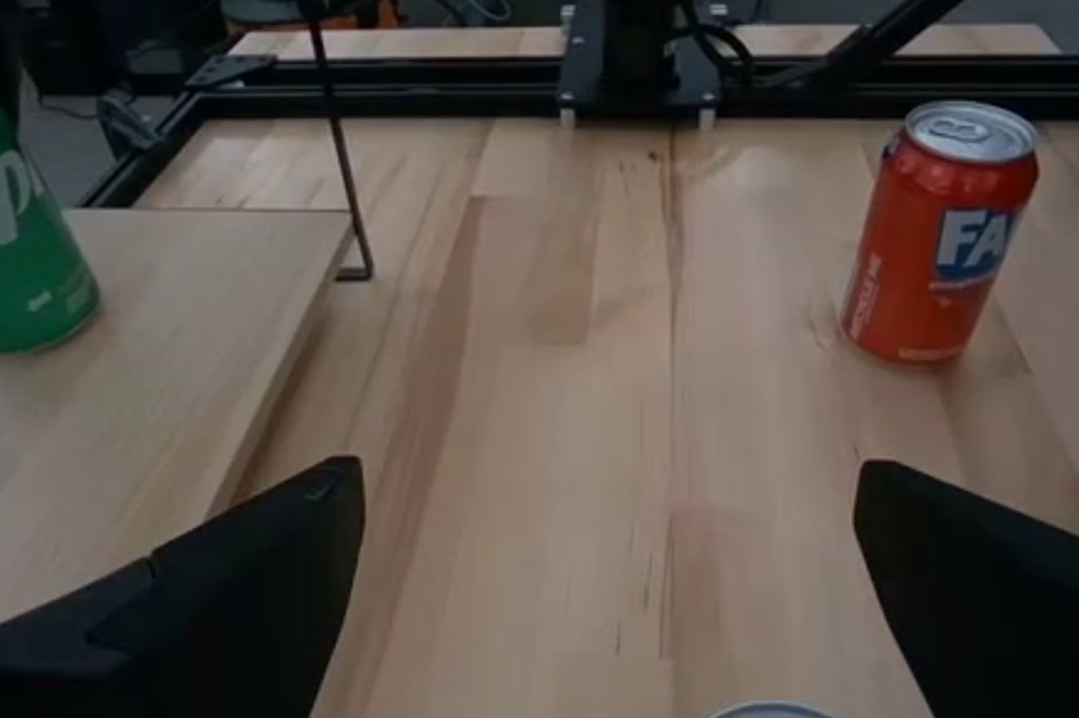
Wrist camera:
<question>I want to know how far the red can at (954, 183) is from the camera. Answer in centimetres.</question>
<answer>34.3 cm.</answer>
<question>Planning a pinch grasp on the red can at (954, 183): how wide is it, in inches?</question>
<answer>2.4 in.</answer>
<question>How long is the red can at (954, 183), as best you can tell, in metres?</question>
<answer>0.127 m.</answer>
